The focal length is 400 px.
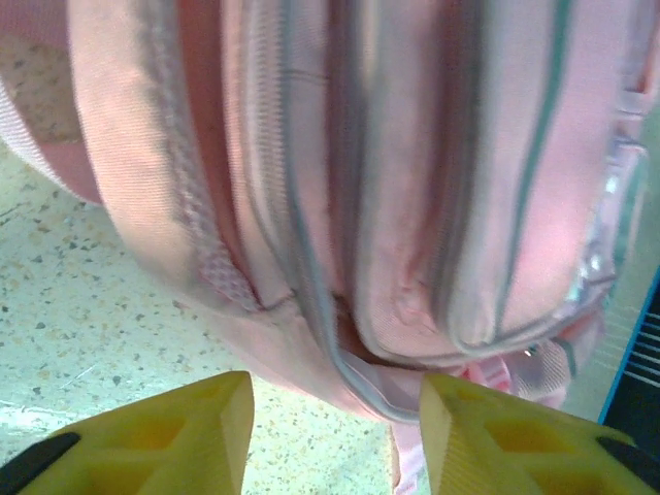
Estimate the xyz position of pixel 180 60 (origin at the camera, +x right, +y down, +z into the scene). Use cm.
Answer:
(-3.7, -4.6, 9.9)

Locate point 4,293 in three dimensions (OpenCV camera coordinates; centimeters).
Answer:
(-11.6, 1.7, 14.2)

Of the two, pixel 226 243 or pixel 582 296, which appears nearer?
pixel 226 243

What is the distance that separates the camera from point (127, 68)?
9.5 cm

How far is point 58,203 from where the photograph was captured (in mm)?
146

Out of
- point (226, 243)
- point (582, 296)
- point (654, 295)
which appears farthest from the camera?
point (654, 295)

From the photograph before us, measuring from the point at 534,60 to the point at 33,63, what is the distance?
182 mm

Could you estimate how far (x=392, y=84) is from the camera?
13.5 centimetres

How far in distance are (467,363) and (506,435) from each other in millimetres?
196

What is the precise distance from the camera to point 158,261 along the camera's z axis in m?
0.11

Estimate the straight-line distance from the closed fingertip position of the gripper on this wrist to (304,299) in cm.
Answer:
4.2

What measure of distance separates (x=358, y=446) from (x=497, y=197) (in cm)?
20.7

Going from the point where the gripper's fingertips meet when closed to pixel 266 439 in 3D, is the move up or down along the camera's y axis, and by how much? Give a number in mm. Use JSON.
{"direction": "down", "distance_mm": 76}

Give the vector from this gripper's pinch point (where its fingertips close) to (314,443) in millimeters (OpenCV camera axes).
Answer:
(-11, 90, 159)

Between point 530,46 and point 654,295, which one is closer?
point 530,46

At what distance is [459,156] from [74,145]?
141 millimetres

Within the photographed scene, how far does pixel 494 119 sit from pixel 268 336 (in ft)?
0.37

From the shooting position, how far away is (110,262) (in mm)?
160

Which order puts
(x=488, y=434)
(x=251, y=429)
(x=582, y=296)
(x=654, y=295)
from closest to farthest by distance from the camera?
1. (x=488, y=434)
2. (x=251, y=429)
3. (x=582, y=296)
4. (x=654, y=295)

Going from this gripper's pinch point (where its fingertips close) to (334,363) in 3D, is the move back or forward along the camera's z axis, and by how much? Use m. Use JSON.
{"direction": "forward", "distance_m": 0.049}

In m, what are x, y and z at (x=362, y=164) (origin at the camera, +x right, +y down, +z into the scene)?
(0.011, -0.029, 0.141)

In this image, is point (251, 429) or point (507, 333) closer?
point (251, 429)

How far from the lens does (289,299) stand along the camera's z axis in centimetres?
12.9

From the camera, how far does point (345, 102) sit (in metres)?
0.13

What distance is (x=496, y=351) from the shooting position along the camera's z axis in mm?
208

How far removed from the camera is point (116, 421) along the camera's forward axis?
6.8 cm

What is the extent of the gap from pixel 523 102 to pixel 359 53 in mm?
71
